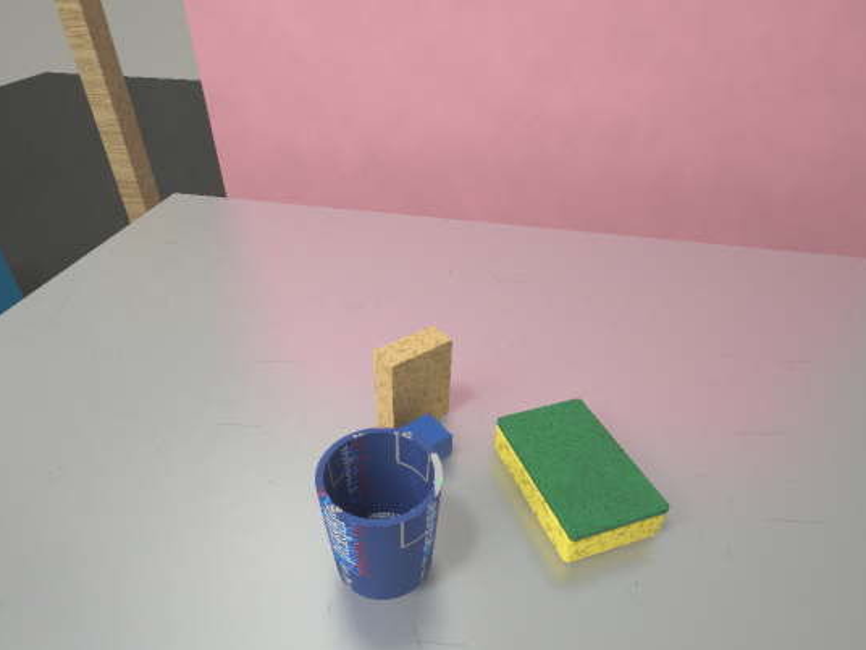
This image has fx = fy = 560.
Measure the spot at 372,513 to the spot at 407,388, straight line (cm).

8.8

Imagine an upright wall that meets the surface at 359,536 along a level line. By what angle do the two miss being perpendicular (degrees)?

88

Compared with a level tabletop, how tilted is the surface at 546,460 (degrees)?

0

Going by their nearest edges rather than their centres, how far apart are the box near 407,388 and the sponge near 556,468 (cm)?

4.6

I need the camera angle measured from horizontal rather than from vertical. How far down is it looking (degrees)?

35

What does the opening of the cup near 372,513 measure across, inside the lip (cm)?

5.8

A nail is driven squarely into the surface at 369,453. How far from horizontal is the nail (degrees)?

3

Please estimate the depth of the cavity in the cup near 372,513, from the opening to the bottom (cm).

6.9

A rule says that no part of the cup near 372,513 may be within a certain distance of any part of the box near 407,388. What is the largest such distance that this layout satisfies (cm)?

6.0

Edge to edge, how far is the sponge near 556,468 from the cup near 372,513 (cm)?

6.9

